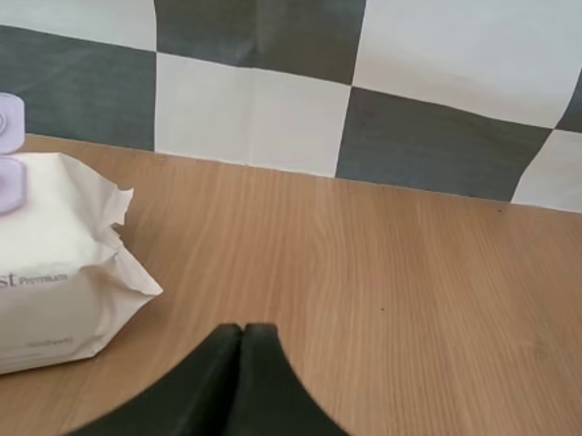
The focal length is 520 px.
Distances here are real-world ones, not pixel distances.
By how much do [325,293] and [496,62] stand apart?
0.203 metres

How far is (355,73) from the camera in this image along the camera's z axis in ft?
1.252

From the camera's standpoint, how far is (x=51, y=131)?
1.452 ft

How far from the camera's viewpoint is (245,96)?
1.346ft

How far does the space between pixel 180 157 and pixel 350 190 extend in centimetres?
14.9

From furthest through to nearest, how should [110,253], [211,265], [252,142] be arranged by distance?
[252,142], [211,265], [110,253]

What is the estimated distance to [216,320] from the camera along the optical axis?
0.304 meters

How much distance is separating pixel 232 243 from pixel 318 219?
0.247 ft

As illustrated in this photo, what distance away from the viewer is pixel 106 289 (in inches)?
9.67

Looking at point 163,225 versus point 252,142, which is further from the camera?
point 252,142

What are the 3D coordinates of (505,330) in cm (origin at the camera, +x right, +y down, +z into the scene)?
(13.7, 7.2, 32.6)

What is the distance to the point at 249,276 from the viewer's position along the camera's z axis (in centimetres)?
34.0

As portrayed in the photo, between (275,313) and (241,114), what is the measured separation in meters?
0.180

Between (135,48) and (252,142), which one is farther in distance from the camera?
(252,142)

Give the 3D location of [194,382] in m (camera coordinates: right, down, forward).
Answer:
(-0.015, 0.026, 0.083)

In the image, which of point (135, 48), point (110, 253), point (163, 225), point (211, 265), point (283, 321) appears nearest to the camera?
point (110, 253)

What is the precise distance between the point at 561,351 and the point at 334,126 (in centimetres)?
23.0

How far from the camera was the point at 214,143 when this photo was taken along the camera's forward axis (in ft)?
1.433

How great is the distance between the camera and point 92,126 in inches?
17.22

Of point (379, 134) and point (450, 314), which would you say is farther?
point (379, 134)

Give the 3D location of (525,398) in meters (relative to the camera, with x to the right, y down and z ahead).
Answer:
(0.130, 0.100, 0.283)

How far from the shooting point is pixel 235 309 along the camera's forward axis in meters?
0.313

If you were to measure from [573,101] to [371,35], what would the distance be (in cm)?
15.8
